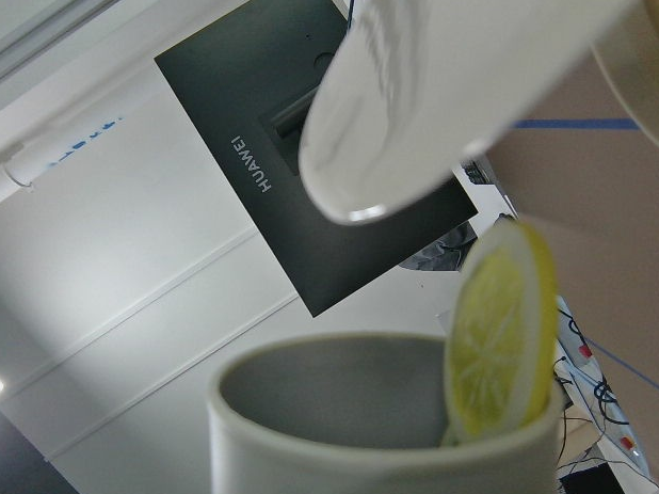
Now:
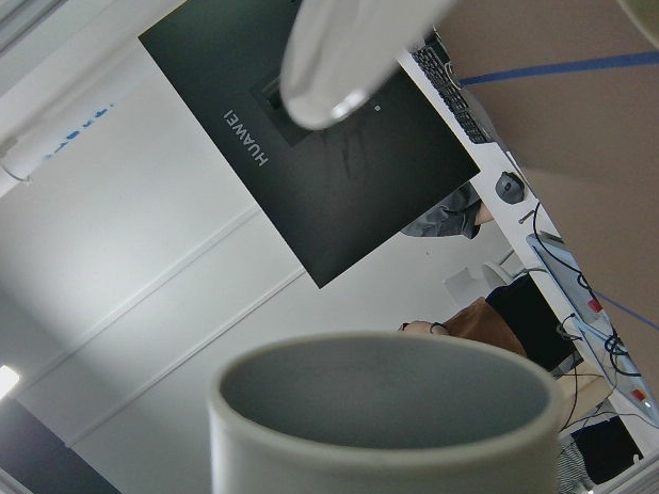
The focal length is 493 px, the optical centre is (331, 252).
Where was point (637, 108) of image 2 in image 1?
[631, 166]
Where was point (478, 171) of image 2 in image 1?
[476, 211]
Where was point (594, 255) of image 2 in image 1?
[586, 302]
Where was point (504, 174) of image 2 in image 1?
[502, 216]
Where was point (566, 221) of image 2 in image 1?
[559, 267]
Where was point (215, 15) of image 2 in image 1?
[230, 44]
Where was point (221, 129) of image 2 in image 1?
[227, 153]
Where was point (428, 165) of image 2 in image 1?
[427, 203]
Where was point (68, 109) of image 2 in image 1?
[77, 120]
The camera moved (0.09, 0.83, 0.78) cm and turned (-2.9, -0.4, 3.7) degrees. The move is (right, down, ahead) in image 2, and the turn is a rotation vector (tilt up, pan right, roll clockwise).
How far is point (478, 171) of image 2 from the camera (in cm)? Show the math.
Same point in image 1: (476, 211)
Lens distortion: small
Without the rotation = (476, 211) rotated by (2.9, 0.4, -3.7) degrees = (477, 176)
Disparity in y = 176 - 171 = 5 px, too small to triangulate
Estimated depth ≈ 77.7 cm
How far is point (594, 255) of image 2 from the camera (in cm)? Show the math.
Same point in image 1: (586, 302)
Lens distortion: small
Without the rotation = (586, 302) rotated by (2.9, 0.4, -3.7) degrees = (591, 260)
Disparity in y = 260 - 255 = 5 px, too small to triangulate
Estimated depth ≈ 68.7 cm
